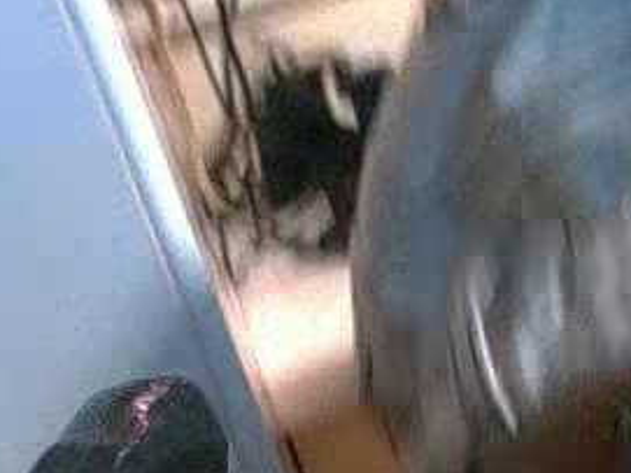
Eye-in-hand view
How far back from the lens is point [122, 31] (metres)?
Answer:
0.292
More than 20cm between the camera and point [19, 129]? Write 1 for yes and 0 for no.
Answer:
1
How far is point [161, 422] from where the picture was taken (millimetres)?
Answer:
85
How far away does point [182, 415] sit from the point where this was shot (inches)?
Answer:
3.5
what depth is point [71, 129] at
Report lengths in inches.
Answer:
11.4
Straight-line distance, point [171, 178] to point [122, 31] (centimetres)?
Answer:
4.6
